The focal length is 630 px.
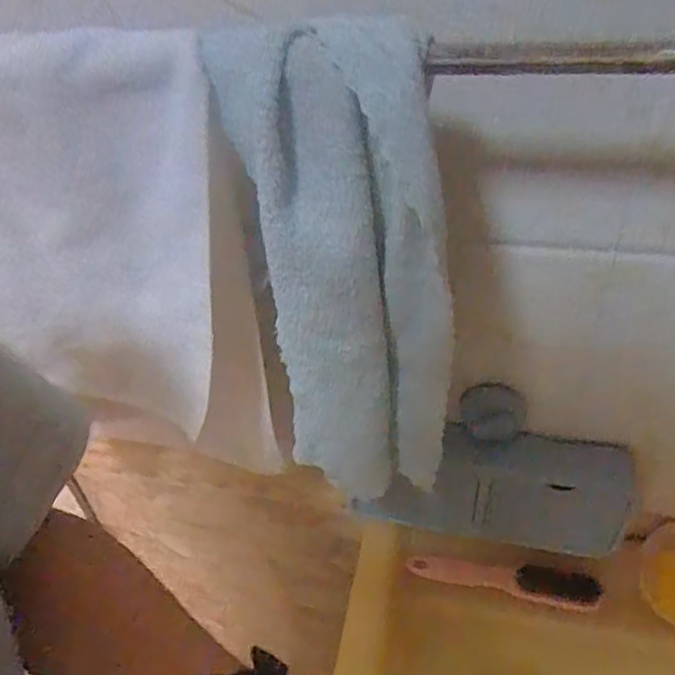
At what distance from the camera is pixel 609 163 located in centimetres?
41.7

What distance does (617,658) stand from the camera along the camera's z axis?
0.60 meters

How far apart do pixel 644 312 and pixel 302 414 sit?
0.27 m

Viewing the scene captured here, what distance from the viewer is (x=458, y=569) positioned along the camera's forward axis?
639 mm

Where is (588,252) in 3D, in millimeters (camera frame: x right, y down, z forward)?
(178, -60, 448)

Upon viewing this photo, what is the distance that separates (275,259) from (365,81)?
120mm

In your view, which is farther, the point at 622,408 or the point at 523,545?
the point at 523,545

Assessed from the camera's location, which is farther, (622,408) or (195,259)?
(622,408)

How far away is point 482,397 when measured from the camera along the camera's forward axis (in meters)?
0.55

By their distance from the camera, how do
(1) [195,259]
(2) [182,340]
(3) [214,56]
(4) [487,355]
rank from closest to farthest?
(3) [214,56] → (1) [195,259] → (2) [182,340] → (4) [487,355]

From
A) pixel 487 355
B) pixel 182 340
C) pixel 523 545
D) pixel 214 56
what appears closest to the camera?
pixel 214 56

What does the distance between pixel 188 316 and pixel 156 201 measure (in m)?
0.09

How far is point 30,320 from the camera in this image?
492 millimetres

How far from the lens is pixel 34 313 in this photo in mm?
488

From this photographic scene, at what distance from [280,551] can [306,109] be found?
1.991 ft

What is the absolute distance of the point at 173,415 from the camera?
1.686 feet

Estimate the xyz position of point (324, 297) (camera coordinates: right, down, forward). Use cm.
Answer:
(-0.8, -2.5, 39.8)

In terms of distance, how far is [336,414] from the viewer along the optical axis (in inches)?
19.02

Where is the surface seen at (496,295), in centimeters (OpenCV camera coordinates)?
(12.5, -3.3, 49.4)

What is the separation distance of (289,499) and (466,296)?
14.31 inches

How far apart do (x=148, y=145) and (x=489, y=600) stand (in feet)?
1.74

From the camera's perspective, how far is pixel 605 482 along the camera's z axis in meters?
0.54
